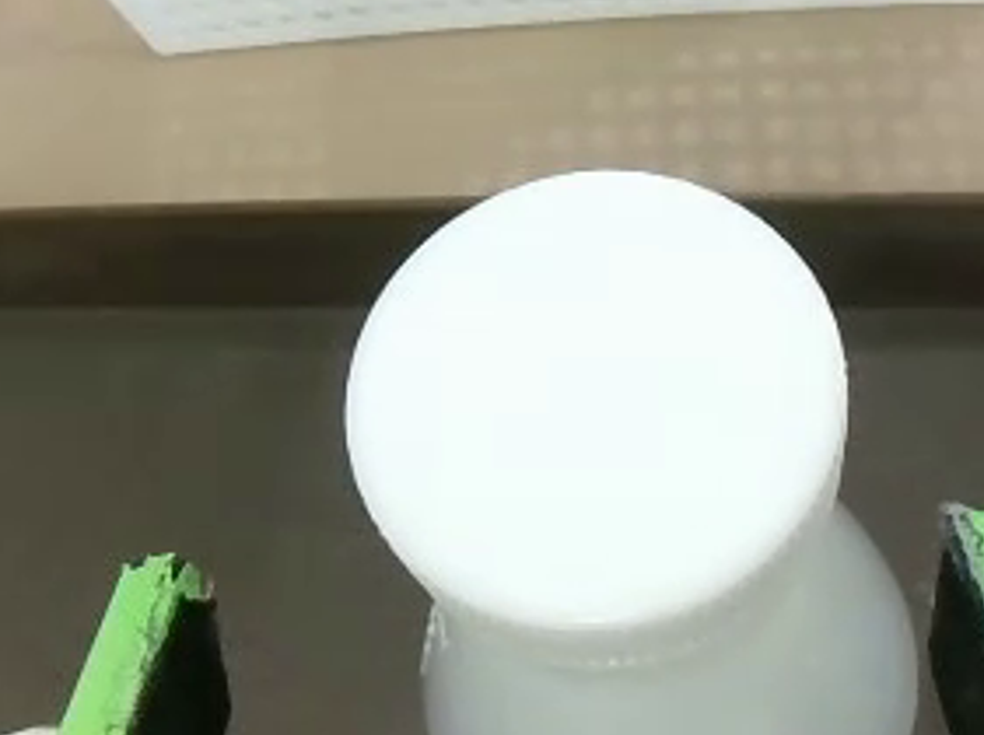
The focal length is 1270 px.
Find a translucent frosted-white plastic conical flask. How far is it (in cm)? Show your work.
Position in the image: (597, 418)
Edges: (432, 598), (836, 497)
Apparent span = √((836 − 432)² + (598 − 497)²) = 416 px
Physical span ≈ 4.0 cm
Depth = focal length × physical span ÷ apparent span = 1270 × 4.0 ÷ 416 = 12.2 cm
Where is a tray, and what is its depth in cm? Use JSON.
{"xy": [5, 404], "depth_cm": 33.6}
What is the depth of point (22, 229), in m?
0.34
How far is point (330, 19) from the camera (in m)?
0.38
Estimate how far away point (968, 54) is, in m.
0.35
